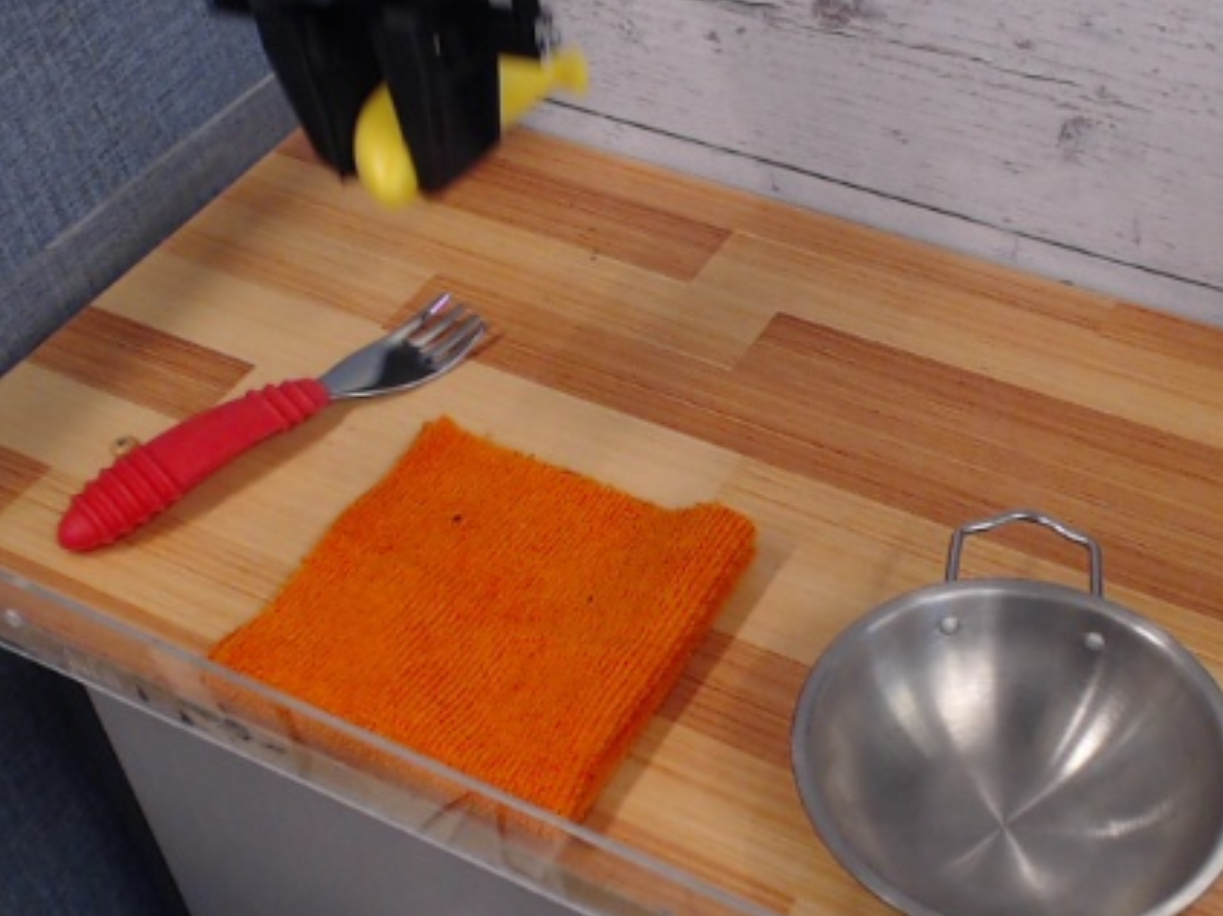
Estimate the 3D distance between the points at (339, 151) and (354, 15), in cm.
3.9
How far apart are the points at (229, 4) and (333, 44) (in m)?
0.030
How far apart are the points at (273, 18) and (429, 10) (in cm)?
4.6
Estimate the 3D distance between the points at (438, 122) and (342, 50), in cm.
4.5
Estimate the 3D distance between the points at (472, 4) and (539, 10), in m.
0.018
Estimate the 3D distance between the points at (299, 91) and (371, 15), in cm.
3.1
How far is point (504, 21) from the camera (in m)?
0.406
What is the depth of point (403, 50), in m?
0.413
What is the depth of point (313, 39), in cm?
43.4
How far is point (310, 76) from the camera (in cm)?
43.7
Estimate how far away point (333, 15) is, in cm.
43.0
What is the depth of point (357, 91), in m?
0.454
